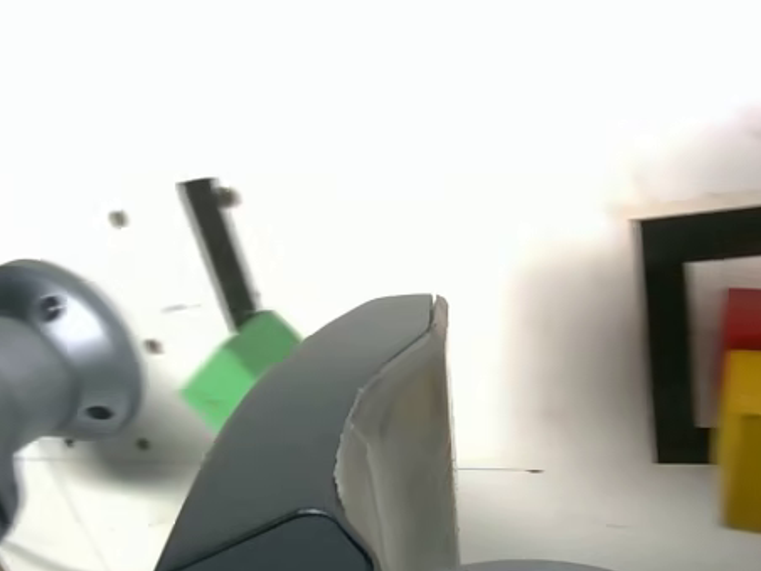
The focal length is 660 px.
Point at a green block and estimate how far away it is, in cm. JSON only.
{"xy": [263, 344], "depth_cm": 28.8}
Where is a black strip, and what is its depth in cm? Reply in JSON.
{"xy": [214, 234], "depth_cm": 29.6}
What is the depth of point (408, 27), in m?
0.231
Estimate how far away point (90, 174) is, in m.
0.301
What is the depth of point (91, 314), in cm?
32.9
